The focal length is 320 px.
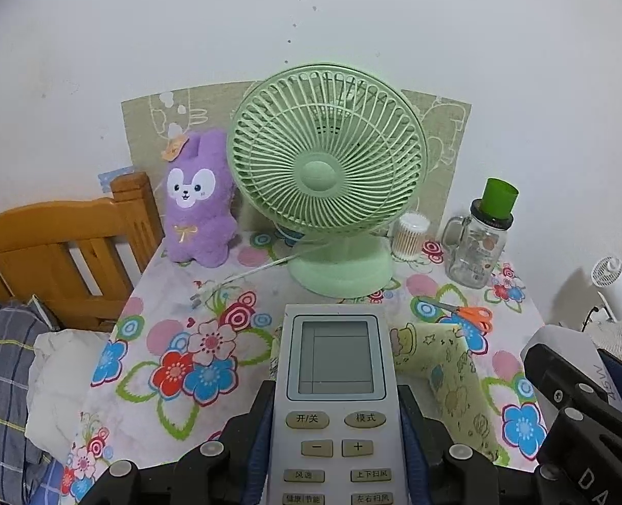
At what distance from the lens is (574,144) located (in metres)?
0.45

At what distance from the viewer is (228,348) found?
39.8 cm

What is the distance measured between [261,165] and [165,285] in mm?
294

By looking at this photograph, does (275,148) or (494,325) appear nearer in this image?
(275,148)

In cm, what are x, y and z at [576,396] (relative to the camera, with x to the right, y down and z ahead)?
(9.5, 4.6, 7.3)

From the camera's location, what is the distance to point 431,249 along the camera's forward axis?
0.58 metres

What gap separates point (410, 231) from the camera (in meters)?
0.52

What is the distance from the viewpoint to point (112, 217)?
0.55 m

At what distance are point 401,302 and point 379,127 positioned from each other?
284mm

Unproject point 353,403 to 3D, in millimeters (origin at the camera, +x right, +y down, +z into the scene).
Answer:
(14, 50, 96)

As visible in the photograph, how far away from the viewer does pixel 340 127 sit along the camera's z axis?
278 millimetres

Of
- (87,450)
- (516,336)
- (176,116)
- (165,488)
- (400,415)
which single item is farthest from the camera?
(176,116)

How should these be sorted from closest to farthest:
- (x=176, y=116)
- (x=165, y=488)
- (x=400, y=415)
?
(x=165, y=488) < (x=400, y=415) < (x=176, y=116)

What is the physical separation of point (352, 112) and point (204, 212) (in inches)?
11.98

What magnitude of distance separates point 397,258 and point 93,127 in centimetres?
64.5

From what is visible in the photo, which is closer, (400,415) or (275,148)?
(400,415)

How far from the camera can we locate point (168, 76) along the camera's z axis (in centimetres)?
43.4

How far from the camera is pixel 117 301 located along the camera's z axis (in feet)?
2.33

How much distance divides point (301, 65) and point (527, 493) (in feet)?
1.08

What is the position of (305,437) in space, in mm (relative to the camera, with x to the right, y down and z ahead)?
(-3, 58, 87)

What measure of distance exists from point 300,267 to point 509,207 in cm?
34.6

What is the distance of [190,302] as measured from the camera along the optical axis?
0.46 m

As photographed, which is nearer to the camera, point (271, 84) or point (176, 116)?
point (271, 84)
